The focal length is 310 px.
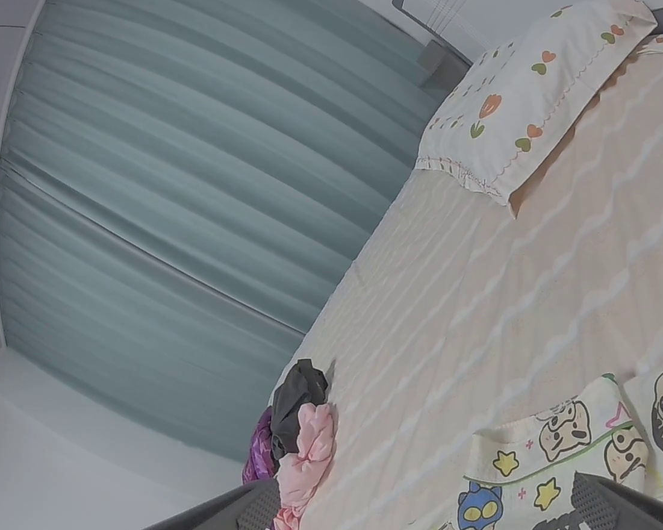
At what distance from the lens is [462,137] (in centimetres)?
50.0

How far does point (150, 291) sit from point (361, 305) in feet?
5.201

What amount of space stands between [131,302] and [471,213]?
2.145 m

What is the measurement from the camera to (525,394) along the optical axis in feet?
0.717

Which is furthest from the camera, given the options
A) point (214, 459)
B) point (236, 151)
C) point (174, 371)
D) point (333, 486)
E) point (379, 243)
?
point (214, 459)

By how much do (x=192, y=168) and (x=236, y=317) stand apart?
2.874ft

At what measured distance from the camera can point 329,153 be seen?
1.555m

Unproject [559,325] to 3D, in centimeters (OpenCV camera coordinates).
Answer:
(19.9, 4.7, 22.2)

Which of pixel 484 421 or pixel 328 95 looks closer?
pixel 484 421

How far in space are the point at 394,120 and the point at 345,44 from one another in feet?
1.430

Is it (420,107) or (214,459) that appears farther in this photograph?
(214,459)

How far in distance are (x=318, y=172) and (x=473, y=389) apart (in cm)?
145.0

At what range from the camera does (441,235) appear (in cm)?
60.0

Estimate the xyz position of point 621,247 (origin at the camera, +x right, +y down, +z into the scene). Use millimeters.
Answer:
(244, -28, 196)

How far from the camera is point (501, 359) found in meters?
0.270

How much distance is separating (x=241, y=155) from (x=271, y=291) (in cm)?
75.8

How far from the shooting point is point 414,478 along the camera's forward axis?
11.60 inches

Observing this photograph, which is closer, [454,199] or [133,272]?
[454,199]

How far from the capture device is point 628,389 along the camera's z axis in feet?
0.390

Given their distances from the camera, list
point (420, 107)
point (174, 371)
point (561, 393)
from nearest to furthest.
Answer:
point (561, 393), point (420, 107), point (174, 371)

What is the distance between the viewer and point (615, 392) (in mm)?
125

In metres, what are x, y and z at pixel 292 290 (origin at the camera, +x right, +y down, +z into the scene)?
(-0.225, 0.144, 1.846)

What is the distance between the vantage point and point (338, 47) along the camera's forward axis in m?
1.385
